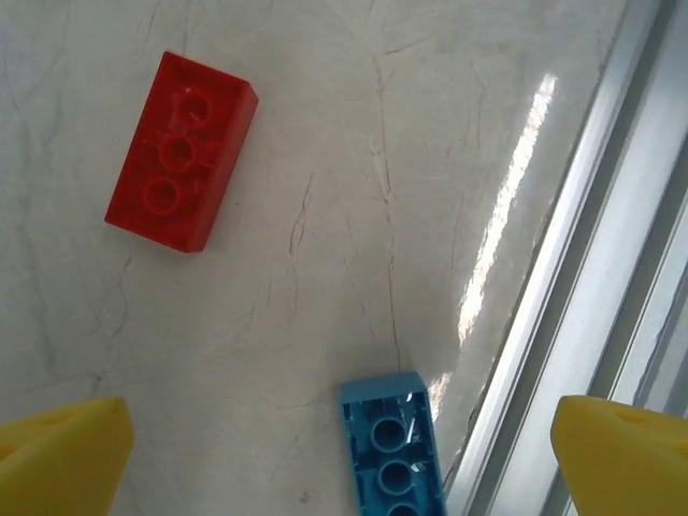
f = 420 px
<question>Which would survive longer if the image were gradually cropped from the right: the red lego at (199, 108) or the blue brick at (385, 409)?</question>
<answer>The red lego.</answer>
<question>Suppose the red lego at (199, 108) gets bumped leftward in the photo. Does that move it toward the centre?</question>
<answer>No.</answer>
